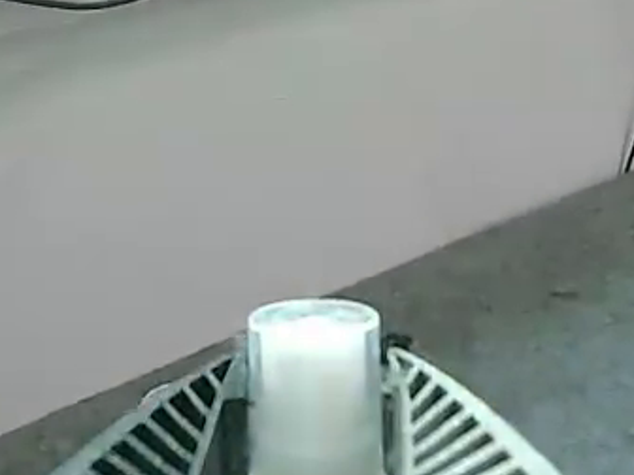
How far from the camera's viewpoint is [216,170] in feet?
1.70

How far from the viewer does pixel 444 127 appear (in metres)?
0.60

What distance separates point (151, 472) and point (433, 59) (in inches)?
19.49

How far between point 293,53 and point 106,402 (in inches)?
9.62

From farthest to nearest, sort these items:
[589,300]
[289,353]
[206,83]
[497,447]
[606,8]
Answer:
1. [606,8]
2. [589,300]
3. [206,83]
4. [289,353]
5. [497,447]

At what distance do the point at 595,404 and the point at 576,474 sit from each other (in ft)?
0.19

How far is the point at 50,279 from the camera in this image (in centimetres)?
48.8

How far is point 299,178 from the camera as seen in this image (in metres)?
0.55

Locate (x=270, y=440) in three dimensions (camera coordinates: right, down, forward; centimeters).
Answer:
(-0.7, 3.1, 12.8)

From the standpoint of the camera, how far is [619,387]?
51.2 centimetres

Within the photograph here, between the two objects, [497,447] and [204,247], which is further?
[204,247]

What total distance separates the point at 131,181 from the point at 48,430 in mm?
161

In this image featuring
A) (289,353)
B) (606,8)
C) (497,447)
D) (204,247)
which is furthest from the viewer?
(606,8)

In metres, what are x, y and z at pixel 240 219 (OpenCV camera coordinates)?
(-0.049, -0.011, 0.543)

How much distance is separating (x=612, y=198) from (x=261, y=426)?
2.053ft

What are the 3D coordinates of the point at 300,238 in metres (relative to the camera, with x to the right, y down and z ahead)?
(-0.011, 0.001, 0.577)

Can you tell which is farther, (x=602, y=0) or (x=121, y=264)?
(x=602, y=0)

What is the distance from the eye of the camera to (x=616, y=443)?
1.555ft

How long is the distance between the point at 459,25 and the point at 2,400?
1.225 ft

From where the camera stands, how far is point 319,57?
520 millimetres

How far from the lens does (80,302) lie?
50.5 centimetres

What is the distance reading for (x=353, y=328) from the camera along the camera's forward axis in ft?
0.42
